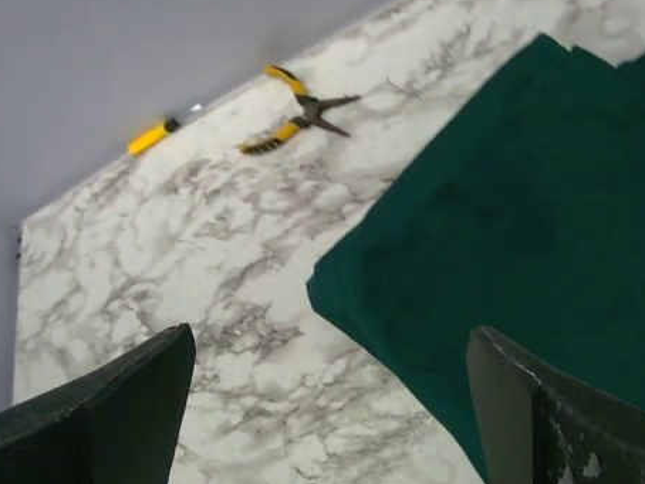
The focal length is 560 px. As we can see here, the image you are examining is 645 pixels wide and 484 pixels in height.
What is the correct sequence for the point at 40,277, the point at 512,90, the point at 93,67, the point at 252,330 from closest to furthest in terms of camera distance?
the point at 512,90, the point at 252,330, the point at 93,67, the point at 40,277

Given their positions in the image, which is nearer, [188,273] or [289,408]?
[289,408]

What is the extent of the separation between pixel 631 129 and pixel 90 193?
0.750 m

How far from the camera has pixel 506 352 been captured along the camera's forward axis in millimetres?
118

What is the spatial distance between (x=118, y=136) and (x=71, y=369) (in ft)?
1.096

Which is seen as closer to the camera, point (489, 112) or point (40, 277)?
point (489, 112)

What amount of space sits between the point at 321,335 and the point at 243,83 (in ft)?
1.156

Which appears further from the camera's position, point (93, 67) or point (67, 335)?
point (67, 335)

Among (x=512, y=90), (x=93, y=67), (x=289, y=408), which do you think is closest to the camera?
(x=512, y=90)

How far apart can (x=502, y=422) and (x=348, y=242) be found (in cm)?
38.7

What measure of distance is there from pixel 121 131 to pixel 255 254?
12.03 inches

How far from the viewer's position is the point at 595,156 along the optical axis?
39.4 cm

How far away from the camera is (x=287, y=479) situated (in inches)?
21.30

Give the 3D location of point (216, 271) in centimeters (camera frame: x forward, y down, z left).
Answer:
(66.8, 3.6, 12.5)

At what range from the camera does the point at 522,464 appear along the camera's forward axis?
9.8cm

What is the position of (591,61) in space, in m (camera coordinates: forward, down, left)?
(0.394, -0.130, -0.194)

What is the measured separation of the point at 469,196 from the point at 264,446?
0.329 meters

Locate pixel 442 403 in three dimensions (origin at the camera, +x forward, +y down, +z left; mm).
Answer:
(426, 127, -94)

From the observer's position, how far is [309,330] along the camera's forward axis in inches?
22.47

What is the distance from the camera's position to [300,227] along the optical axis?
611 mm

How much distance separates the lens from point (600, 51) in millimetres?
469

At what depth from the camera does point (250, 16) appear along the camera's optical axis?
0.629 m

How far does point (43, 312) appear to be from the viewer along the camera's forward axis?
33.93 inches
